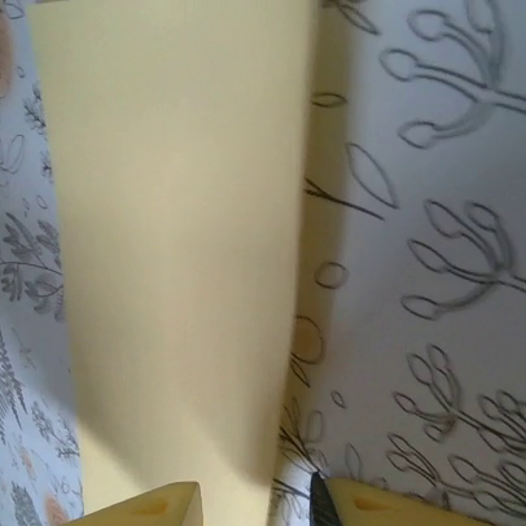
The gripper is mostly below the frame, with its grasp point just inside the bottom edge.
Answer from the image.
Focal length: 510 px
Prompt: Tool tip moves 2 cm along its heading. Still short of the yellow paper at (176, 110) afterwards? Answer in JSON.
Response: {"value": true}

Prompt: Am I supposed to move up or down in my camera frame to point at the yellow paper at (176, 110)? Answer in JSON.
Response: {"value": "up"}

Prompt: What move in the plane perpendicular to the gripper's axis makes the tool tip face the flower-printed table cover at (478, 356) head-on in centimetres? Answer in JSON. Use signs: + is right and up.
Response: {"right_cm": 3, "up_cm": 4}

